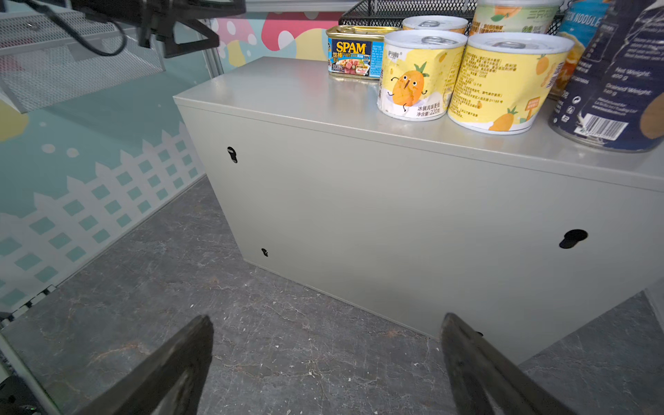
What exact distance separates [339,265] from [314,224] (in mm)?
88

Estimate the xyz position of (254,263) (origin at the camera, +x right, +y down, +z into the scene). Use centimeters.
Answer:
(-16.1, 13.7, 52.3)

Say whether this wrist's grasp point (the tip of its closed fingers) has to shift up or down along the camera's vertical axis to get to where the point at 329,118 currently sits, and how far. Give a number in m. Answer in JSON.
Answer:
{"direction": "up", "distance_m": 0.129}

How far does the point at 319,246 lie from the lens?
1.239 feet

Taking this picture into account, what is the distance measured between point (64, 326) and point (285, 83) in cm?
60.3

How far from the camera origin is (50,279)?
55.5cm

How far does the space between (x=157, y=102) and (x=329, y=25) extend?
523 mm

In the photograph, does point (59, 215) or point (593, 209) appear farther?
point (59, 215)

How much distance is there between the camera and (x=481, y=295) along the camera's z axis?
0.976ft

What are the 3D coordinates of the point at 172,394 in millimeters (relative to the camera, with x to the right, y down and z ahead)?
(-46, 55, 70)

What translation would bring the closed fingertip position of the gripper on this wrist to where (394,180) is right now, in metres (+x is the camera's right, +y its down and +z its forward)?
(0.073, -0.068, 0.152)

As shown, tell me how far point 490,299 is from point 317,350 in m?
0.281

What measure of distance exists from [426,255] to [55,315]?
0.709 m

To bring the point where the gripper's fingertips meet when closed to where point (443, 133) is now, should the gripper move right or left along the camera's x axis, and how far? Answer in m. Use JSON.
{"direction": "right", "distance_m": 0.109}

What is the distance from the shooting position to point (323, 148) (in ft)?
0.849

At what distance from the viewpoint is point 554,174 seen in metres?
0.184

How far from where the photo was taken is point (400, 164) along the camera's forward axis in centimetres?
23.2

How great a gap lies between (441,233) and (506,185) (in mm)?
81

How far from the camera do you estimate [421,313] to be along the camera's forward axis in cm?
37.6

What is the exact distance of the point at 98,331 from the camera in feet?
1.448

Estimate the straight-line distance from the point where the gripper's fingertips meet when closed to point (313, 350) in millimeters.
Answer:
369

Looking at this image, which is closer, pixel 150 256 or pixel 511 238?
pixel 511 238

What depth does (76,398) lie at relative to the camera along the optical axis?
0.369m

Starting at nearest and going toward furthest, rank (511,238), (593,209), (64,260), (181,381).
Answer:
(181,381), (593,209), (511,238), (64,260)

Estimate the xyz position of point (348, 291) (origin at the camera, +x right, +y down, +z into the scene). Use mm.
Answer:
(41, 160, 427)

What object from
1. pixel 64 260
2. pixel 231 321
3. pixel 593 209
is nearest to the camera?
pixel 593 209

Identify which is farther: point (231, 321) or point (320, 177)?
point (231, 321)
